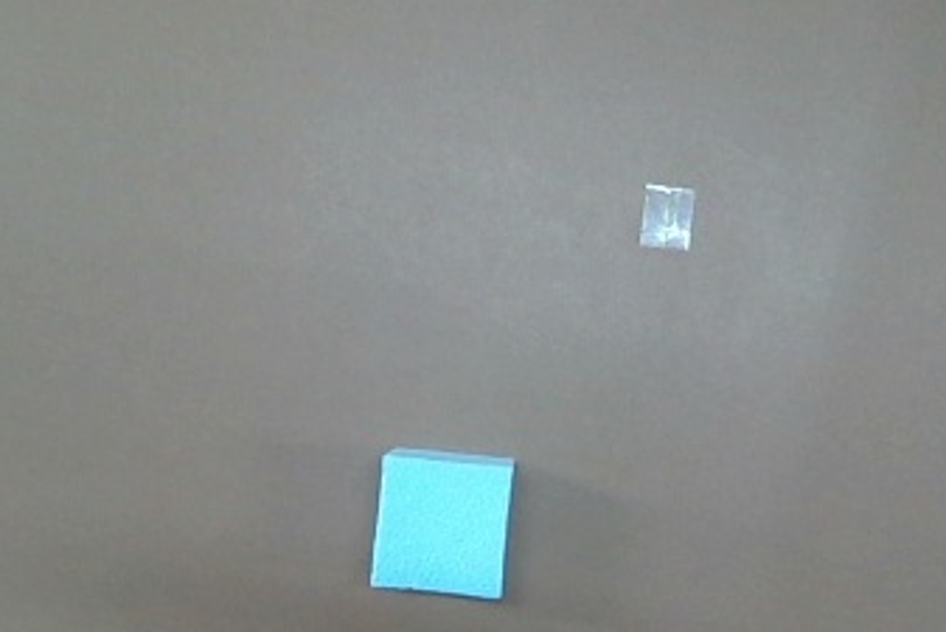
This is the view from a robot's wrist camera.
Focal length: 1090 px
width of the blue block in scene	6.0 centimetres.
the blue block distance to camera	49.5 centimetres.
